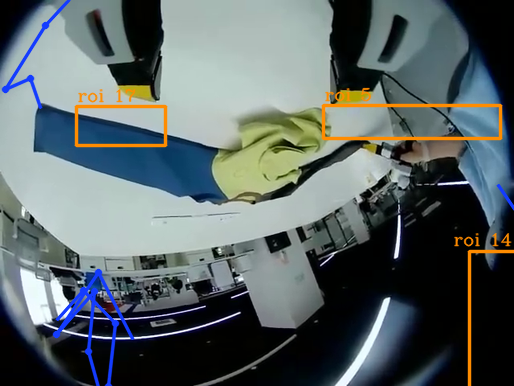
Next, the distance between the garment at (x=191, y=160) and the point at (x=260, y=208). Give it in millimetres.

390 millimeters

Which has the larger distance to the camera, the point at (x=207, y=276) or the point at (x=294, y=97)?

the point at (x=207, y=276)

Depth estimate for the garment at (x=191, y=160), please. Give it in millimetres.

265 millimeters

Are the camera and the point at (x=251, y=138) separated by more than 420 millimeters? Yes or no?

no

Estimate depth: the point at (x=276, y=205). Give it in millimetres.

634 millimeters

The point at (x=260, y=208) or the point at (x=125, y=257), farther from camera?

the point at (x=125, y=257)

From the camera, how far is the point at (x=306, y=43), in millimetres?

145 millimeters

